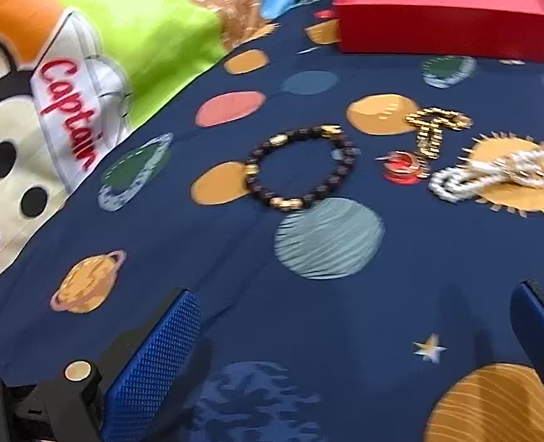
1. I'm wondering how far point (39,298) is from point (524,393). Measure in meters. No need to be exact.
approx 0.22 meters
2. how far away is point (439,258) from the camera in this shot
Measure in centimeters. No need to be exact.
15 centimeters, roughly.
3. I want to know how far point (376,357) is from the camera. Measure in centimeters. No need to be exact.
Maybe 13 centimeters.
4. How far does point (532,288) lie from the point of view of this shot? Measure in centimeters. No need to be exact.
Maybe 9 centimeters.
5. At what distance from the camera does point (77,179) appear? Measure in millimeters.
The camera is 257 millimeters from point (77,179).
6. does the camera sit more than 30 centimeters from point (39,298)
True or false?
false
